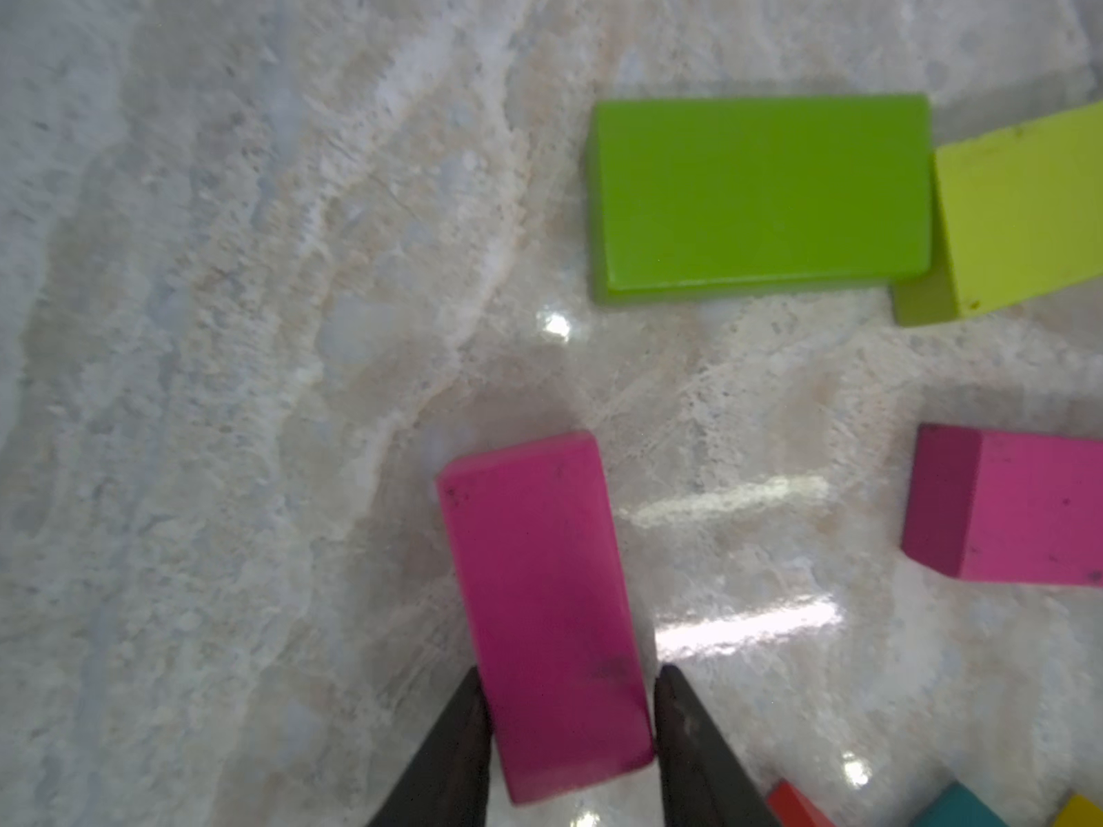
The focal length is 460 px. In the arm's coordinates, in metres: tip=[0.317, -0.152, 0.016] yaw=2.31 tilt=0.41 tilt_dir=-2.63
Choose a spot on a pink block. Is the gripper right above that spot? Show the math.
Pink block: pixel (524, 497)
Spot straight below the gripper: (576, 682)
Error right in the image ~ -0.010 m
Error up in the image ~ 0.038 m
Image right, in the arm's axes = (cos(yaw), sin(yaw)) = (cos(2.31), sin(2.31)) = (-0.674, 0.739)
Image up, in the arm's axes = (-sin(yaw), cos(yaw)) = (-0.739, -0.674)
Move = error right * image right + error up * image up = -0.010 * (-0.674, 0.739) + 0.038 * (-0.739, -0.674) = (-0.021, -0.033) m
Target = tip + move = (0.317, -0.152) + (-0.021, -0.033) = (0.296, -0.185) m
Length of the move = sqrt((-0.021)**2 + (-0.033)**2) = 0.039 m
Lined up (within 0.02 m)? 0.039 >= 0.02, so no
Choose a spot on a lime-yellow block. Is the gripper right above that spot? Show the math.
Lime-yellow block: pixel (1084, 191)
Spot straight below the gripper: (576, 682)
Error right in the image ~ 0.093 m
Error up in the image ~ 0.091 m
Image right, in the arm's axes = (cos(yaw), sin(yaw)) = (cos(2.31), sin(2.31)) = (-0.674, 0.739)
Image up, in the arm's axes = (-sin(yaw), cos(yaw)) = (-0.739, -0.674)
Move = error right * image right + error up * image up = 0.093 * (-0.674, 0.739) + 0.091 * (-0.739, -0.674) = (-0.130, 0.007) m
Target = tip + move = (0.317, -0.152) + (-0.130, 0.007) = (0.187, -0.145) m
Length of the move = sqrt((-0.130)**2 + 0.007**2) = 0.130 m
Lined up (within 0.02 m)? 0.130 >= 0.02, so no
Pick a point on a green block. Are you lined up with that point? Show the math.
Green block: pixel (744, 194)
Spot straight below the gripper: (576, 682)
Error right in the image ~ 0.028 m
Error up in the image ~ 0.087 m
Image right, in the arm's axes = (cos(yaw), sin(yaw)) = (cos(2.31), sin(2.31)) = (-0.674, 0.739)
Image up, in the arm's axes = (-sin(yaw), cos(yaw)) = (-0.739, -0.674)
Move = error right * image right + error up * image up = 0.028 * (-0.674, 0.739) + 0.087 * (-0.739, -0.674) = (-0.083, -0.038) m
Target = tip + move = (0.317, -0.152) + (-0.083, -0.038) = (0.234, -0.190) m
Length of the move = sqrt((-0.083)**2 + (-0.038)**2) = 0.091 m
Lined up (within 0.02 m)? 0.091 >= 0.02, so no
